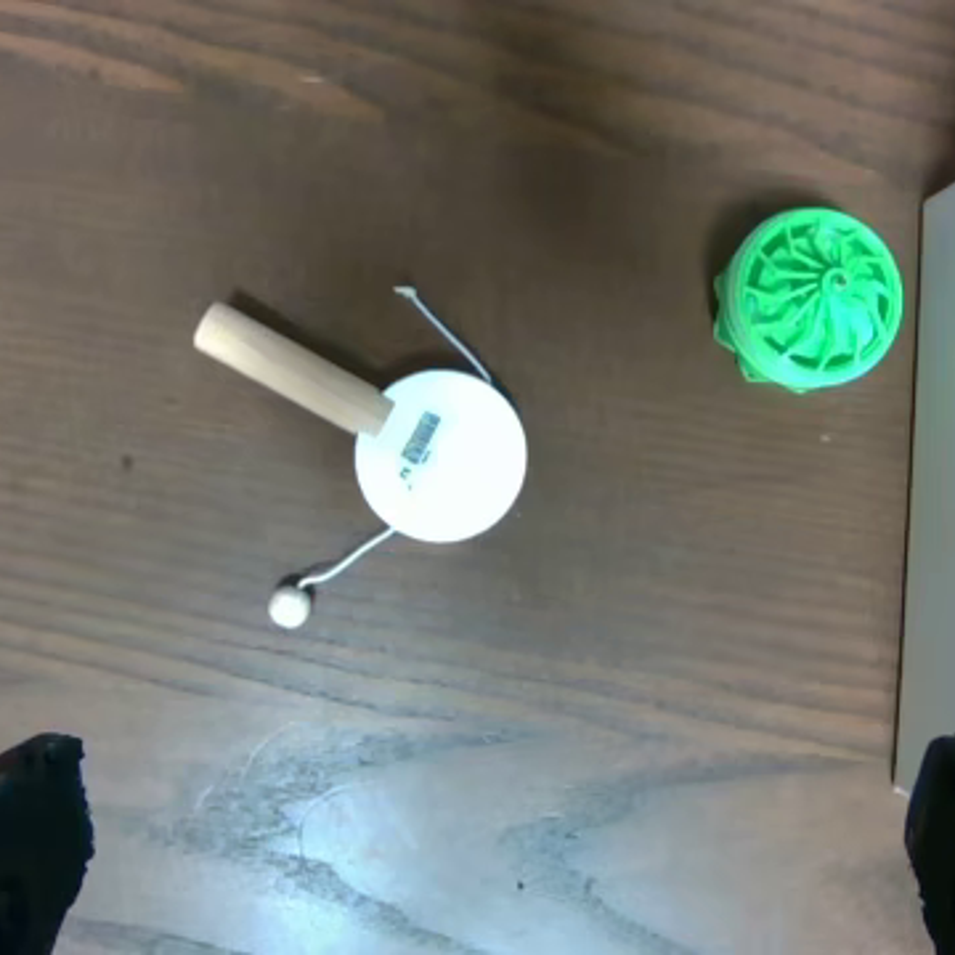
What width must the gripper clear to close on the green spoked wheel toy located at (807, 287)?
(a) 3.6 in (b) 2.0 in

(b) 2.0 in

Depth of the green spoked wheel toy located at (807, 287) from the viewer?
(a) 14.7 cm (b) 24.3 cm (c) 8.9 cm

(b) 24.3 cm

